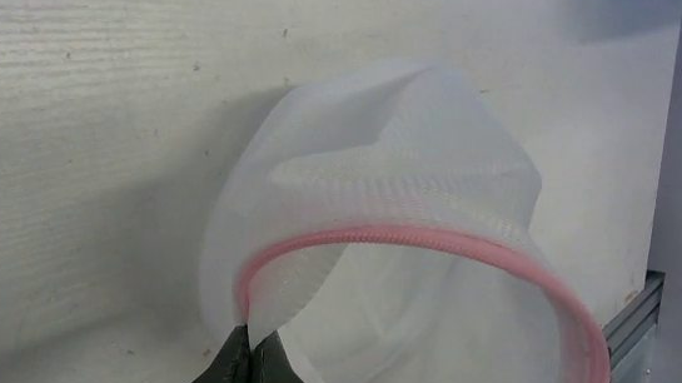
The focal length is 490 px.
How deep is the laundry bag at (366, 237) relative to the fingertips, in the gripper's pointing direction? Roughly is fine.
1 centimeter
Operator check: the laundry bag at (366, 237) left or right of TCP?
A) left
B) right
B
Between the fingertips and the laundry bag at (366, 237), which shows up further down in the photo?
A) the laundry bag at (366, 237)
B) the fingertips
B
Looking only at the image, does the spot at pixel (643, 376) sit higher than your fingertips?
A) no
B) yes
A
